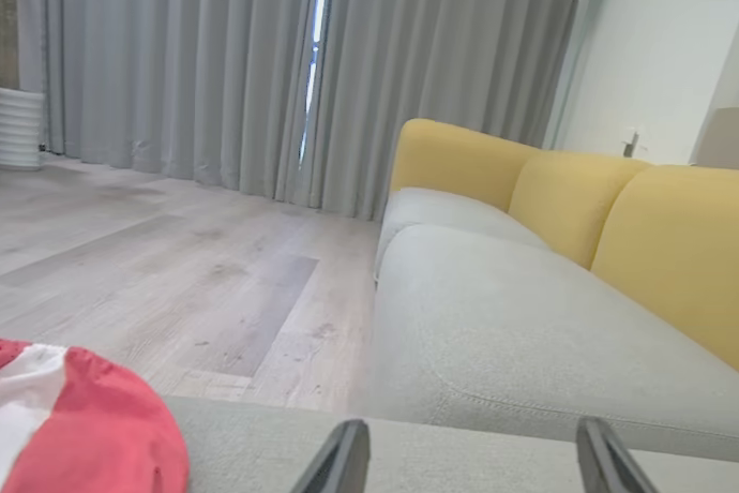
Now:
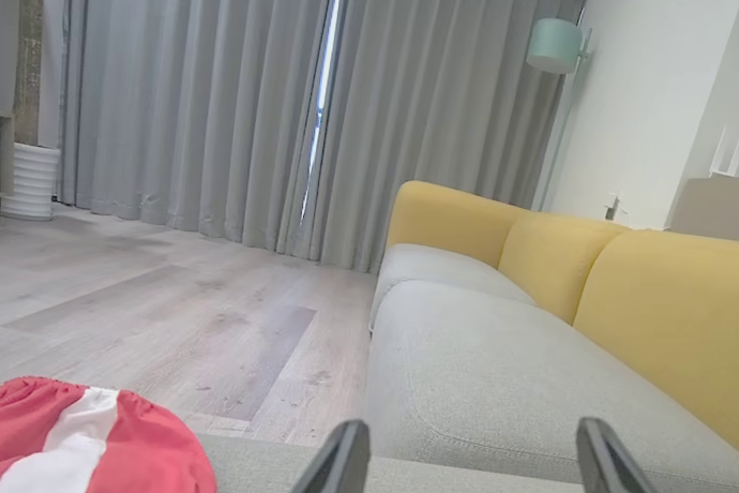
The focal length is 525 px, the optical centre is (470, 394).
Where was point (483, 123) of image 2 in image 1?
[490, 55]
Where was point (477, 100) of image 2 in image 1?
[483, 29]
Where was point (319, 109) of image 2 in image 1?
[315, 44]
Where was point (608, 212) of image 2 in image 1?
[627, 149]
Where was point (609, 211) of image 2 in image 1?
[628, 147]
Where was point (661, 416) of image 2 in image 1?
[698, 368]
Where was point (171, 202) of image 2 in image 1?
[164, 148]
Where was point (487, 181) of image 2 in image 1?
[496, 118]
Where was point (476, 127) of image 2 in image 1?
[482, 59]
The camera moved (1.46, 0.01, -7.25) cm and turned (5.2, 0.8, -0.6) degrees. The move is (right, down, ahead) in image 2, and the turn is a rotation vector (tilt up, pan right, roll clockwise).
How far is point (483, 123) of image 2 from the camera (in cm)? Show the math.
Match in image 1: (490, 55)
Lens distortion: small
Corrected for the turn = (490, 55) rotated by (-5.2, -0.8, 0.6) degrees = (485, 119)
Shift in y = 119 - 123 = -4 px, too small to triangulate
Estimated depth ≈ 341.8 cm
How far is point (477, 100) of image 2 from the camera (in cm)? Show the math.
Match in image 1: (483, 29)
Lens distortion: too large to triangulate
Estimated depth ≈ 336.3 cm
